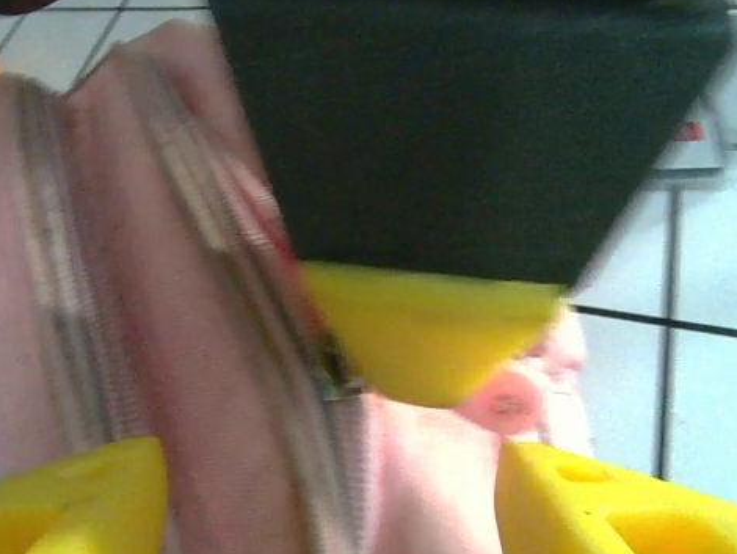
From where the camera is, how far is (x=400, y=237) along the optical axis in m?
0.077

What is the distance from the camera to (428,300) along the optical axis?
80 millimetres

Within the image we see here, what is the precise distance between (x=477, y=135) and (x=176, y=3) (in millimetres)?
469

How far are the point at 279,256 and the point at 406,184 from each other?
0.075 m

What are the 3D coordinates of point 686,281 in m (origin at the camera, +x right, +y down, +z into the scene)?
(0.141, 0.002, 0.288)

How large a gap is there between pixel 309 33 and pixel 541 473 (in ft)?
0.198

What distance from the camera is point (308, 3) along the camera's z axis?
5.9 cm

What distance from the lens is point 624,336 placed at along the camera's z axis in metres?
0.282

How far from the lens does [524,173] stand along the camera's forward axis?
68 mm

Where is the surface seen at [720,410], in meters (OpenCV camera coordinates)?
(0.141, 0.053, 0.261)

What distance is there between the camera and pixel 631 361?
276mm

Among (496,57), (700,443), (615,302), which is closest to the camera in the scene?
(496,57)

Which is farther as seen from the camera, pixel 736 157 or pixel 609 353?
pixel 736 157

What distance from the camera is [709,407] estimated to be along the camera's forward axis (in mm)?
262

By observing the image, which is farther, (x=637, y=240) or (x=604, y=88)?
(x=637, y=240)

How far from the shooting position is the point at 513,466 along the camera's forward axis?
9.0cm

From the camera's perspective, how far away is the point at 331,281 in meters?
0.080

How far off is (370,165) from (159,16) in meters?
0.459

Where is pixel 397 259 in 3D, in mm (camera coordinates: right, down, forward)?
(4, -2, 80)

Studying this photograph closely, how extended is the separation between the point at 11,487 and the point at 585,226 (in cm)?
7.5

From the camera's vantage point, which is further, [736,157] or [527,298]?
[736,157]

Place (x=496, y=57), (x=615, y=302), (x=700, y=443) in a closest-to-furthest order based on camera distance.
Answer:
1. (x=496, y=57)
2. (x=700, y=443)
3. (x=615, y=302)
